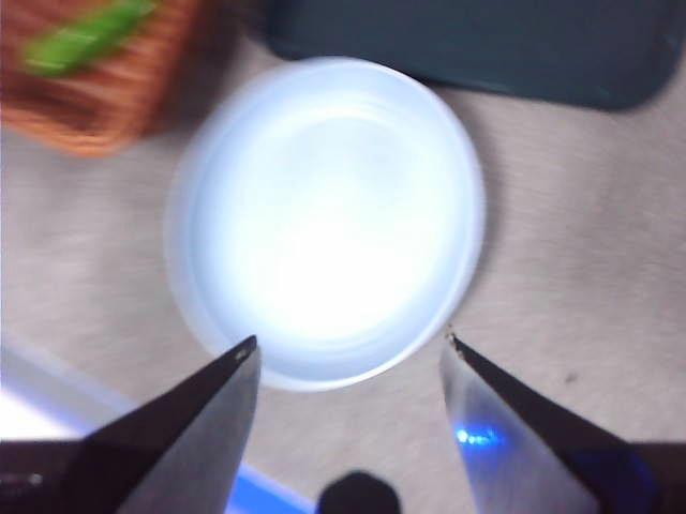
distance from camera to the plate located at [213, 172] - 0.353 meters
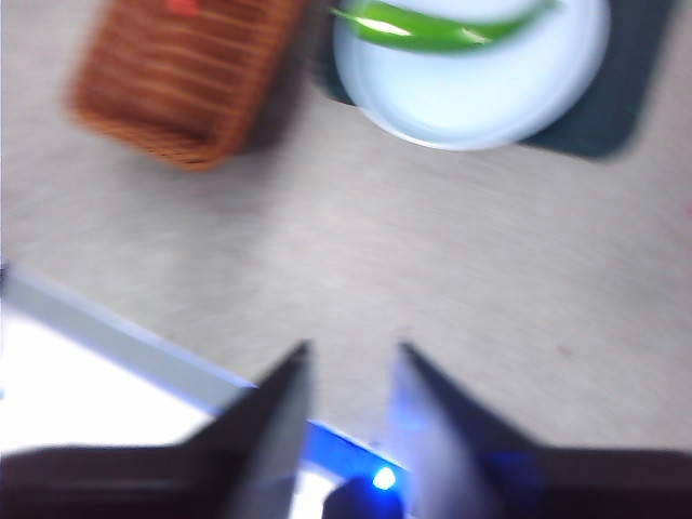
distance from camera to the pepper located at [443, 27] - 0.385 meters
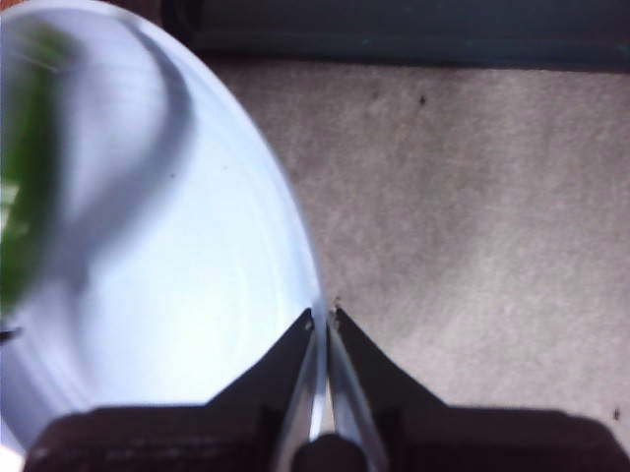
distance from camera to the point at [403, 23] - 0.215 meters
